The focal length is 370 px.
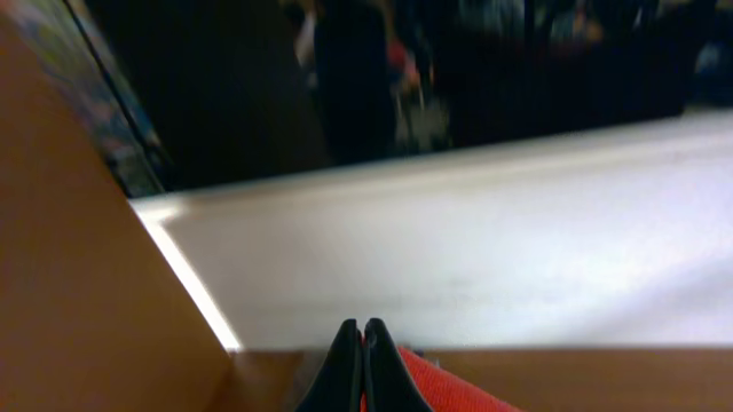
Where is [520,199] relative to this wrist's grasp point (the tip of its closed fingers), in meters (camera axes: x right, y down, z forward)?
(0.223, -0.044, 0.442)

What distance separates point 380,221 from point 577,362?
429 millimetres

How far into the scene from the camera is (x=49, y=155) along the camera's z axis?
1.624ft

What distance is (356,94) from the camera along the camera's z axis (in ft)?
2.050

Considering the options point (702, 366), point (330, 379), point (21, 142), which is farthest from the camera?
point (702, 366)

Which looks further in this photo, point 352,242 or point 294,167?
point 294,167

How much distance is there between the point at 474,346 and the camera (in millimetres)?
710

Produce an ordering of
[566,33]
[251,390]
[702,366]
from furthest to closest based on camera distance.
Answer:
[251,390]
[702,366]
[566,33]

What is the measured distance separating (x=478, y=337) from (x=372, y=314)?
202 mm

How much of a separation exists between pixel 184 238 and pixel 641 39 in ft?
2.656

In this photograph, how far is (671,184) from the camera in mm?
488

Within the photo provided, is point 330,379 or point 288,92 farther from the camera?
point 288,92

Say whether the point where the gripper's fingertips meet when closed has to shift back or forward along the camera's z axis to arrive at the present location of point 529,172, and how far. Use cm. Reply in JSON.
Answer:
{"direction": "forward", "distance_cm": 42.0}

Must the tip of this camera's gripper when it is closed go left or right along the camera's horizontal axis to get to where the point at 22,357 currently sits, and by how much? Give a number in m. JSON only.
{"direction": "left", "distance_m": 0.411}

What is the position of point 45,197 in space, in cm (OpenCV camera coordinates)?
(-42.3, -1.3, 48.3)

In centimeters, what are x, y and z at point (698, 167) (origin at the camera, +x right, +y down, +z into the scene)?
(42.4, -5.0, 47.1)

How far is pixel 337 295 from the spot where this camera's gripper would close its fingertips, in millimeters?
624

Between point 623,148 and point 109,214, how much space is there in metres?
0.743

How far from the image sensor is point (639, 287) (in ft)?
1.897

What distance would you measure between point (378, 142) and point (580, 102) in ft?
1.077

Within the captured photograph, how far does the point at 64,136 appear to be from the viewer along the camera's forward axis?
51.7cm

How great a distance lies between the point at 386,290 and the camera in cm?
67.3

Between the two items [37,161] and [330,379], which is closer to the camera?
[330,379]

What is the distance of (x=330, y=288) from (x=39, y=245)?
43.0cm

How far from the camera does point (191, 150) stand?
2.392 ft

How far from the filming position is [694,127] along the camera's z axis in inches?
18.02

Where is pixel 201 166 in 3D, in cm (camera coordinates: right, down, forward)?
(-33.4, -8.1, 74.5)
